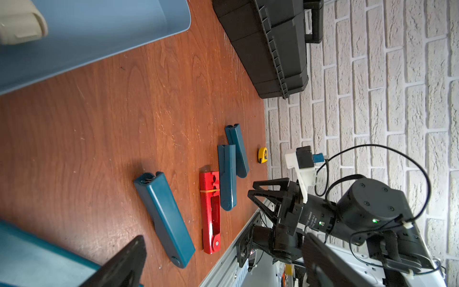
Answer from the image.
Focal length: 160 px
Quick one: fingertip distance to the shallow light blue tray at (x=94, y=29)? Answer: Roughly 22.9 centimeters.
